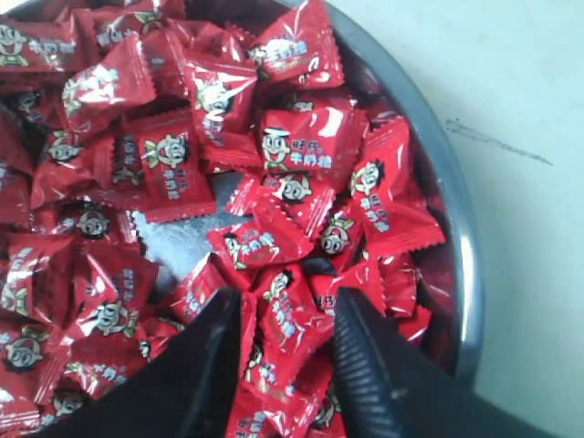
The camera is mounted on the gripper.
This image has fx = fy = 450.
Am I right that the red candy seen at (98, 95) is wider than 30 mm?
no

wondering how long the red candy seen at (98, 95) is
34 mm

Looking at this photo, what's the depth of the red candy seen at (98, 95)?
158 mm

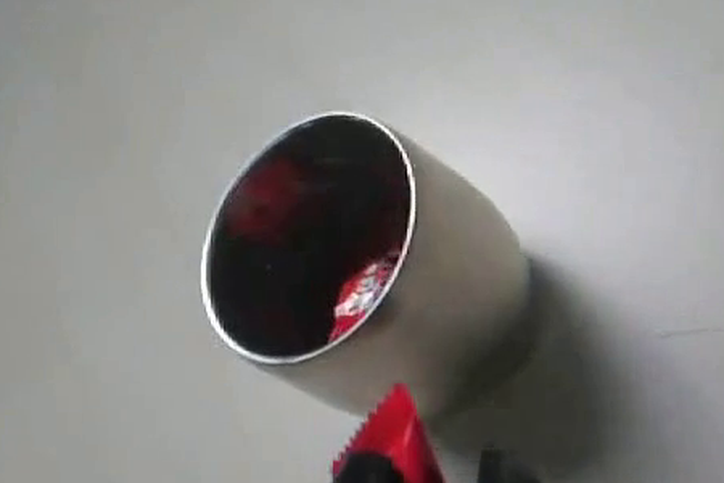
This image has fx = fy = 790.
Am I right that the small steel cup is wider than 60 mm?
yes

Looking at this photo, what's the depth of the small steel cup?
192 mm

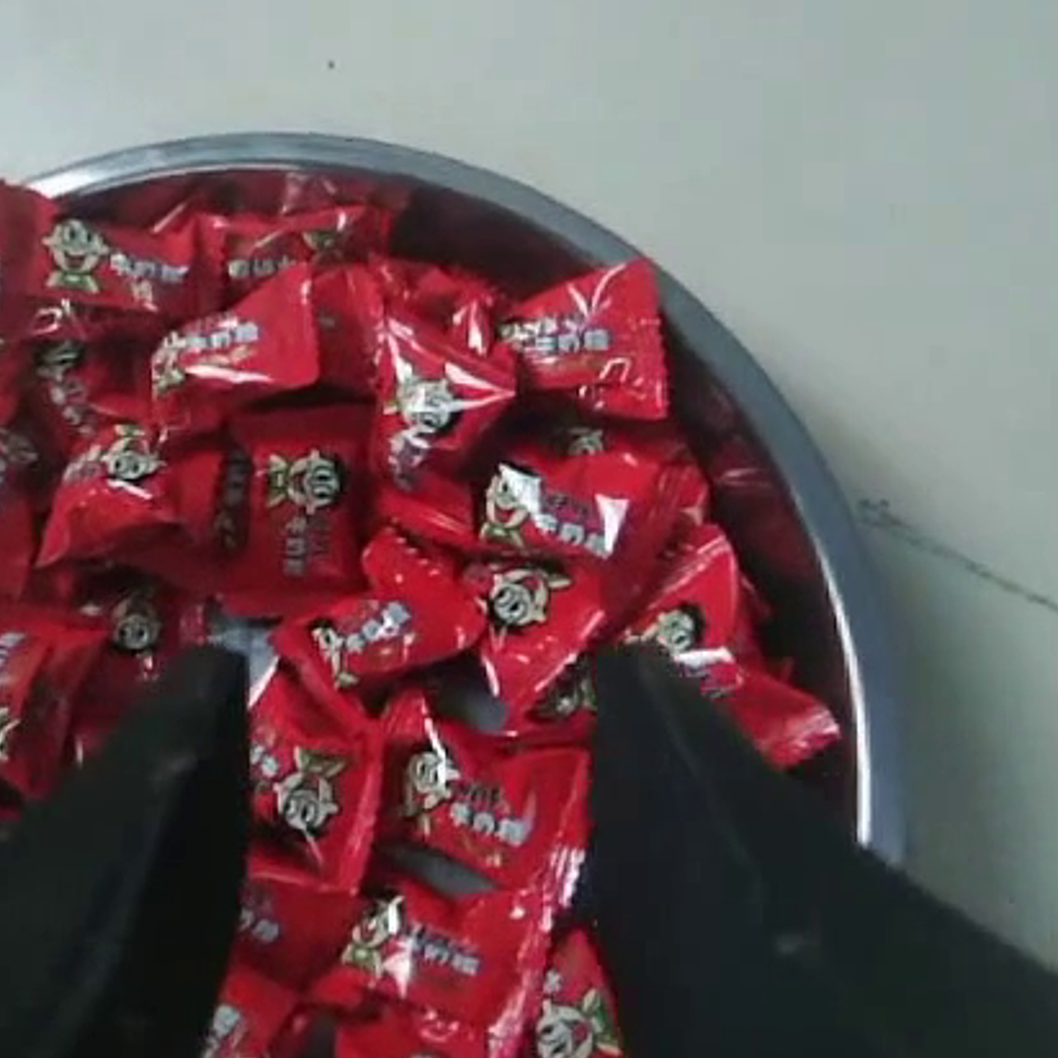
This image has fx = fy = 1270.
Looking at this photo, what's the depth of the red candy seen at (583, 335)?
235 mm

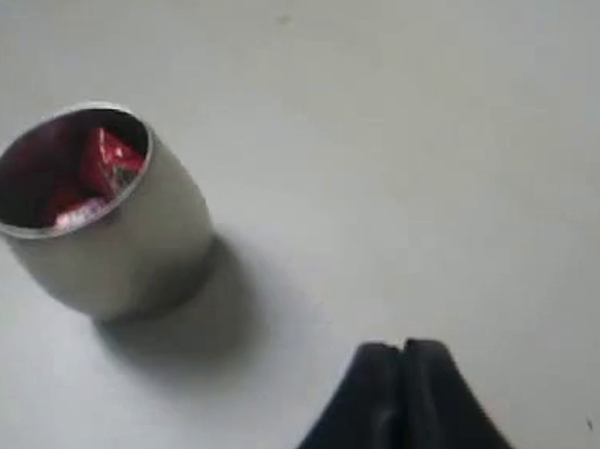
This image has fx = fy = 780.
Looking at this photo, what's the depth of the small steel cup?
301 mm

